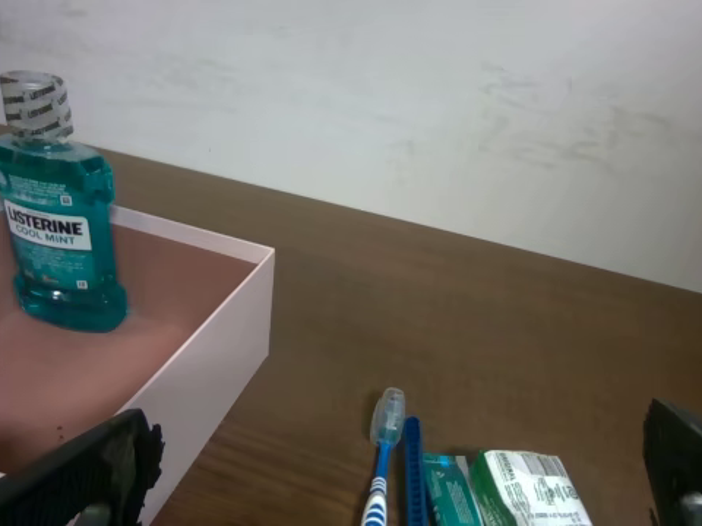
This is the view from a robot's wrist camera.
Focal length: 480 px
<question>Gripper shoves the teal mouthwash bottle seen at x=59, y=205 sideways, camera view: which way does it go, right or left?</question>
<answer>left</answer>
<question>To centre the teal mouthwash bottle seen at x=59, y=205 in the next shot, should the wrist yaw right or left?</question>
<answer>left</answer>
